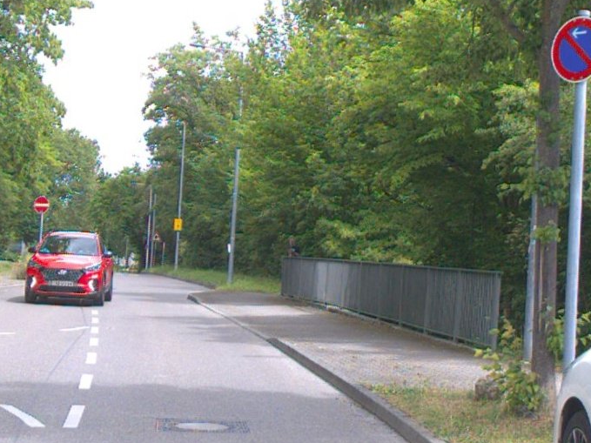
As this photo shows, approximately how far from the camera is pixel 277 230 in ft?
175

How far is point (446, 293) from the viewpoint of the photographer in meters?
23.1

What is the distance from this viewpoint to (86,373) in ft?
52.7

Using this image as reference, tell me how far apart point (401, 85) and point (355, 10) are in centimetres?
848

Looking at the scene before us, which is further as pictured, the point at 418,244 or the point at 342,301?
the point at 342,301

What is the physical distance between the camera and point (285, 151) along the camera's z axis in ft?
121

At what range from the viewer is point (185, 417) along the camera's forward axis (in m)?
12.4

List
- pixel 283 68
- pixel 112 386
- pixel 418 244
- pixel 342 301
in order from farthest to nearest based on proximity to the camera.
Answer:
pixel 283 68, pixel 342 301, pixel 418 244, pixel 112 386

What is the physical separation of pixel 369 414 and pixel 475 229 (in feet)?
52.1

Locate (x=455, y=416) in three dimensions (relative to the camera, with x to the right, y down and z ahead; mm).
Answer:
(1341, 1553, 11806)

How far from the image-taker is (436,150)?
24.2m

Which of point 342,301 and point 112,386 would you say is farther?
point 342,301

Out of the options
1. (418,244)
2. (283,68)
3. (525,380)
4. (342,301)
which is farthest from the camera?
(283,68)

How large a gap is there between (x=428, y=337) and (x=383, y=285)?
5.00 m

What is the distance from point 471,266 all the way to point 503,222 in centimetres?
111

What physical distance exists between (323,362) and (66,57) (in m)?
20.7

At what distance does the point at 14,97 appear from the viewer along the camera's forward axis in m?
34.4

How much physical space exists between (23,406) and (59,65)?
24256 mm

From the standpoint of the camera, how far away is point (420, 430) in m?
11.2

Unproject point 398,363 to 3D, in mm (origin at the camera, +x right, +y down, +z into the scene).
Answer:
(1255, 1658, 17292)

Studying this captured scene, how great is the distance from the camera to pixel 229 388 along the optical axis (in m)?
14.9

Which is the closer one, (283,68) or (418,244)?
(418,244)

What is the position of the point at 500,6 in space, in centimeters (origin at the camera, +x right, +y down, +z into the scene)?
(179, -180, 1248)
